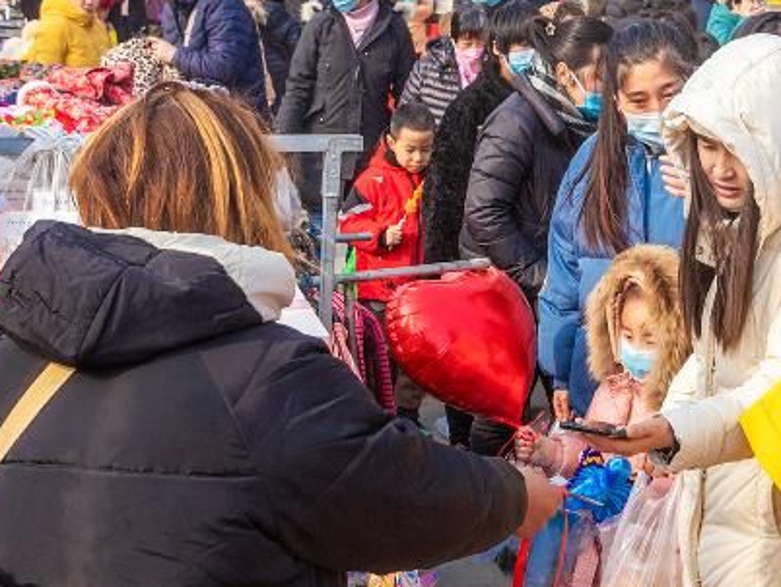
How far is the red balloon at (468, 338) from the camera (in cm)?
300.6
